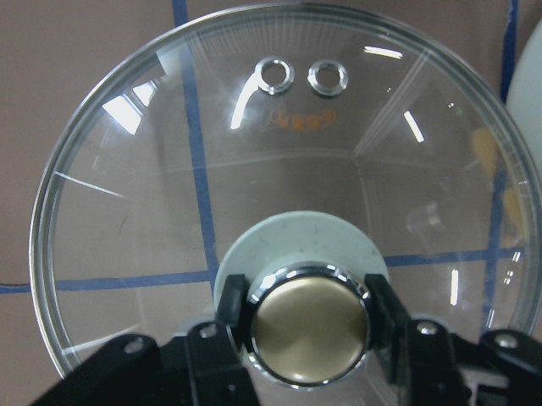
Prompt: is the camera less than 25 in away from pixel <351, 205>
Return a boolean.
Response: true

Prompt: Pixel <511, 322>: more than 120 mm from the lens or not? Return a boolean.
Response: true

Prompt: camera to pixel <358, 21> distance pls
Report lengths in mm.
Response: The camera is 195 mm from pixel <358, 21>.

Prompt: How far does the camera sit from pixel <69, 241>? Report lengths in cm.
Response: The depth is 33 cm.

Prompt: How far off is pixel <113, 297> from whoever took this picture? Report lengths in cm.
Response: About 34 cm from the camera.

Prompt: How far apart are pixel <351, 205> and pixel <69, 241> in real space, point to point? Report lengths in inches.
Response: That's roughly 9 in.

